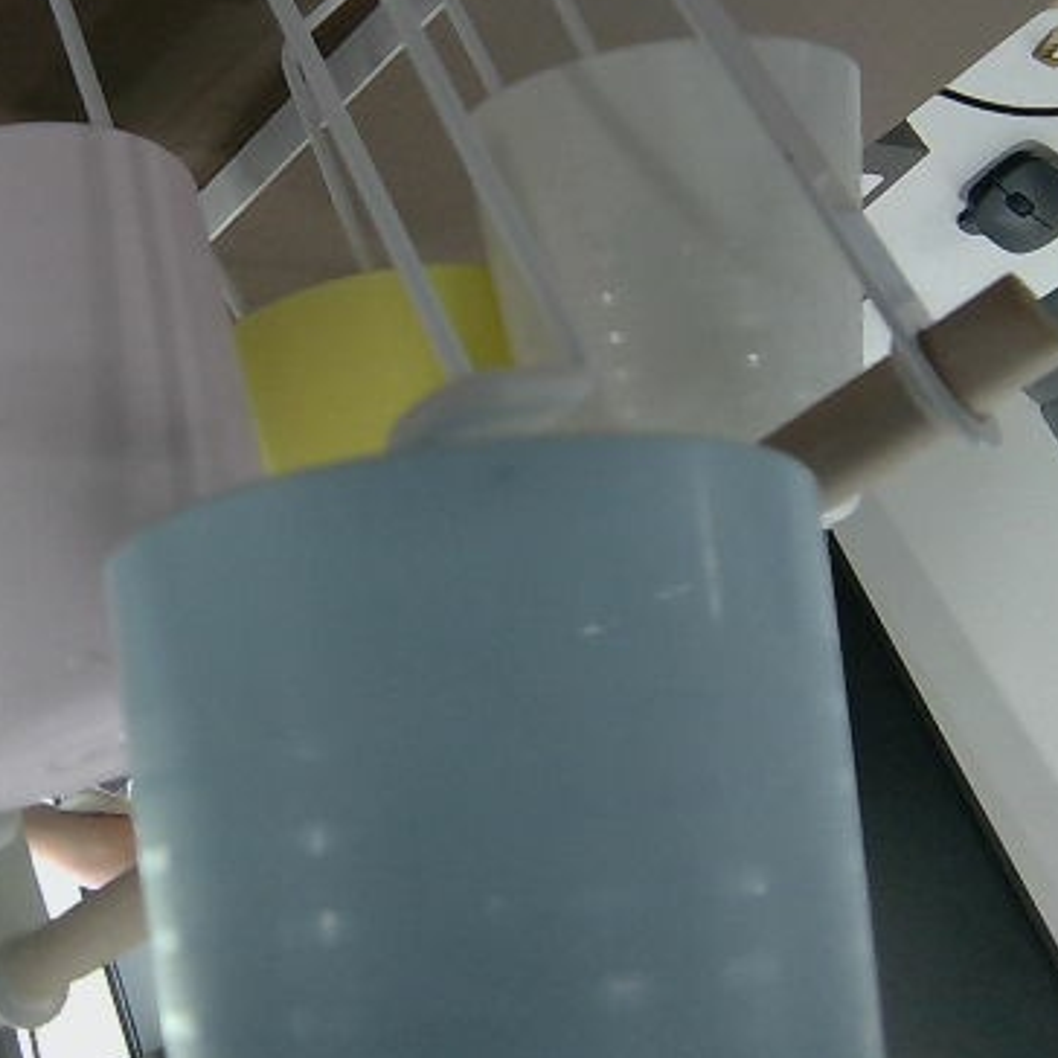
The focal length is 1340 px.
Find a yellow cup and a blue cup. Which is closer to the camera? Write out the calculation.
Yellow cup: pixel (335, 356), depth ≈ 26.3 cm
Blue cup: pixel (498, 786), depth ≈ 9.9 cm
Depths: 9.9 < 26.3
Answer: blue cup
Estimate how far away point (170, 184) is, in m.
0.21
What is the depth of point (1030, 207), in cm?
84.8
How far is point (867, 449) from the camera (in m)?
0.18
